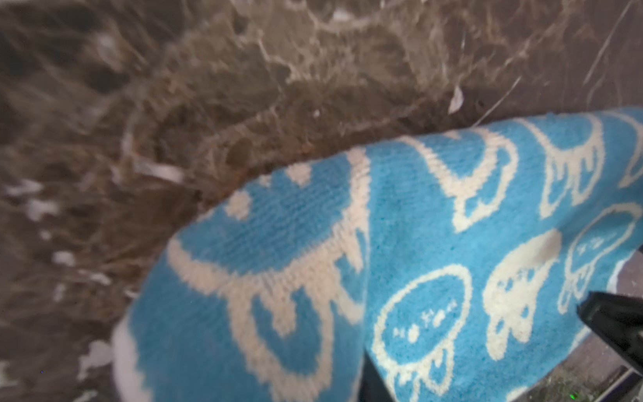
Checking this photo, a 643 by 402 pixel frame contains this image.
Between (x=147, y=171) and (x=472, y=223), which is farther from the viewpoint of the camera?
(x=472, y=223)

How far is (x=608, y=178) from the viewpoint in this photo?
12.1 cm

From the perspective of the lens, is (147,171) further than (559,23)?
No

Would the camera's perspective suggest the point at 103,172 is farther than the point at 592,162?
No

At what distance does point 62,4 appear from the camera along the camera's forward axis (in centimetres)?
5.1

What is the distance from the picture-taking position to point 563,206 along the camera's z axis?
113 millimetres

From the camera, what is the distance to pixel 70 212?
0.059 m

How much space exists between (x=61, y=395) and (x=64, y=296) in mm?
29

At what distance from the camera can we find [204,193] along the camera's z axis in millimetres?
71

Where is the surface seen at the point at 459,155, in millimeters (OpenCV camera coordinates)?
(39, -12, 78)

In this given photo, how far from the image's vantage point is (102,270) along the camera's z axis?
65mm

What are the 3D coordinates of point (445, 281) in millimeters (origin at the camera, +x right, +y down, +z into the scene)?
(47, 29, 101)

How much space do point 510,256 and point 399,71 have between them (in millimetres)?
88

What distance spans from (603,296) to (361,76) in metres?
0.125

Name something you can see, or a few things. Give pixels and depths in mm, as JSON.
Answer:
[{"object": "table", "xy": [231, 76], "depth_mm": 67}, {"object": "blue towel", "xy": [432, 258], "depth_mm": 91}]

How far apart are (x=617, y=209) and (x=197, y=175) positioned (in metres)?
0.203

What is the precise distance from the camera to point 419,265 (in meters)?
0.090

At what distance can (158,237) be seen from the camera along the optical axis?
2.72 inches
